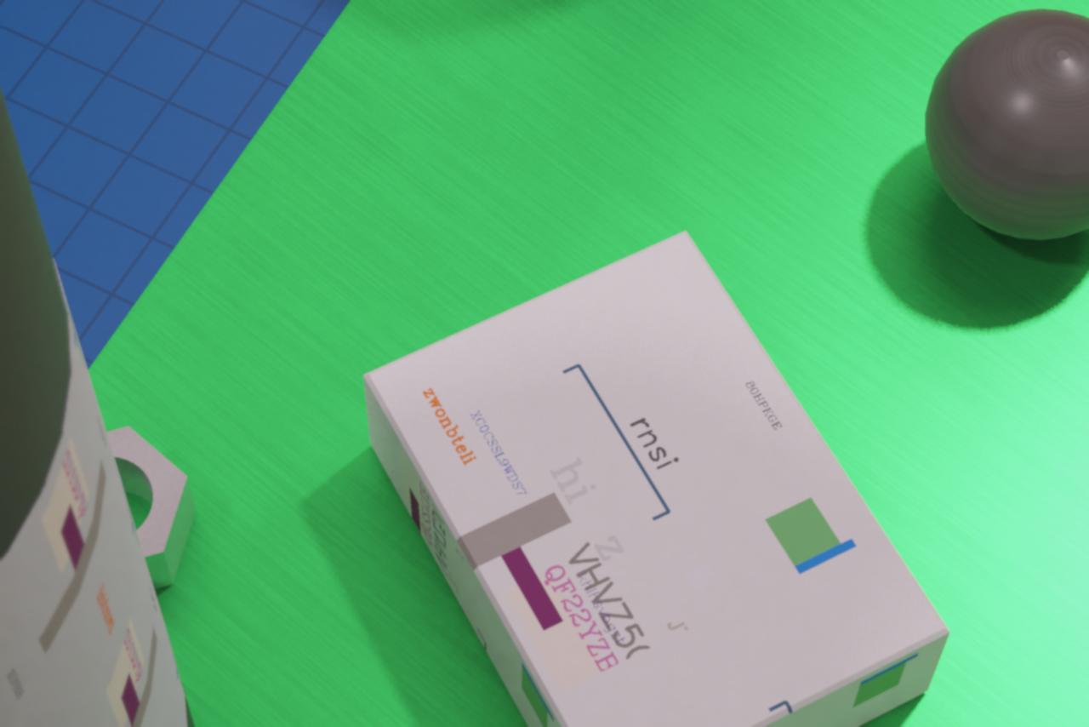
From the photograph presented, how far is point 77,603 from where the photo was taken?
0.30 meters

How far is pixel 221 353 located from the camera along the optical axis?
0.46 m

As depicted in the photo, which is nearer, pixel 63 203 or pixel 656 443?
pixel 656 443

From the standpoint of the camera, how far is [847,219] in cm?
47.6

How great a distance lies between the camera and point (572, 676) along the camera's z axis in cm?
40.0

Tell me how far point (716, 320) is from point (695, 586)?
2.02 inches

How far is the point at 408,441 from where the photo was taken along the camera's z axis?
0.42 metres

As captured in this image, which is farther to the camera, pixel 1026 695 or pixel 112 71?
pixel 112 71

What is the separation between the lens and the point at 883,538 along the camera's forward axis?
1.354 ft

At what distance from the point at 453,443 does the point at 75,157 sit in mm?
111

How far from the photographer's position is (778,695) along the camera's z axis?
15.70 inches

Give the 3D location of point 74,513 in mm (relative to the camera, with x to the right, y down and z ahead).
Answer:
(-54, 17, 286)

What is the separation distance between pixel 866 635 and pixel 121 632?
137 mm

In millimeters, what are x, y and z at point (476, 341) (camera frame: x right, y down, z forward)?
(-12, -4, 431)

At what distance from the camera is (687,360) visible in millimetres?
429

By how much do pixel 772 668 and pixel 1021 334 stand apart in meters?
0.10

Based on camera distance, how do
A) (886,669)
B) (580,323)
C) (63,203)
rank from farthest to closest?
(63,203) → (580,323) → (886,669)
